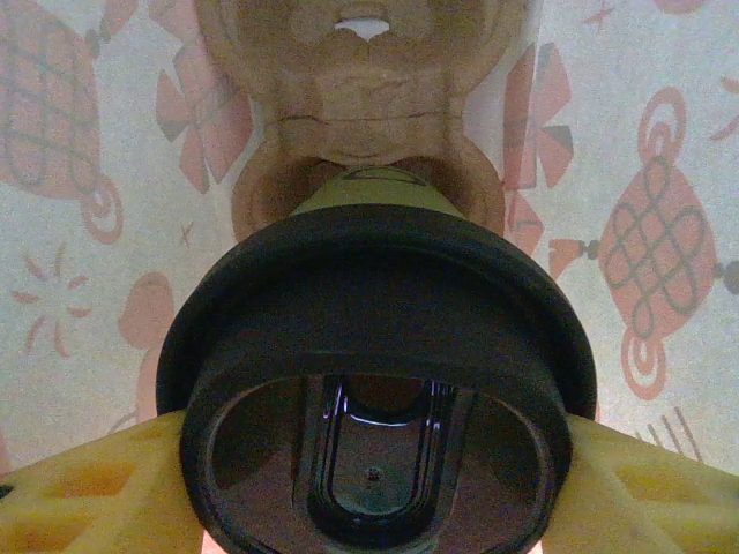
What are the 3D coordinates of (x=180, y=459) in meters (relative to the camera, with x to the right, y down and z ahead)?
(-0.033, 0.032, 0.078)

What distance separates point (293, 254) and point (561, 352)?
53mm

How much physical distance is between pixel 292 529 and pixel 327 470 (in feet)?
0.05

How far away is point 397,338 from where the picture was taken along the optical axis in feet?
0.21

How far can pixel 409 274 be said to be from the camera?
0.08 m

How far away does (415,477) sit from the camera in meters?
0.08

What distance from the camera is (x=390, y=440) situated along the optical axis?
0.08 m

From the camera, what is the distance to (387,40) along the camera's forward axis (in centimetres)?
14.0

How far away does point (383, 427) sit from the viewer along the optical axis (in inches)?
3.20

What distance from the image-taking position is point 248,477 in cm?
7.9

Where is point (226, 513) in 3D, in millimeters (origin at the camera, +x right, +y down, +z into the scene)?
(-25, 43, 81)

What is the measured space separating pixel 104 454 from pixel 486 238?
73 mm

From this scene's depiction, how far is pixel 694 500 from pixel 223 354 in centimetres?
7.3

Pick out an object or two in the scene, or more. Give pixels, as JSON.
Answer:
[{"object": "brown cardboard carrier", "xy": [370, 104]}, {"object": "takeout coffee", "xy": [377, 382]}]

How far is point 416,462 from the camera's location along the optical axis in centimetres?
8.3
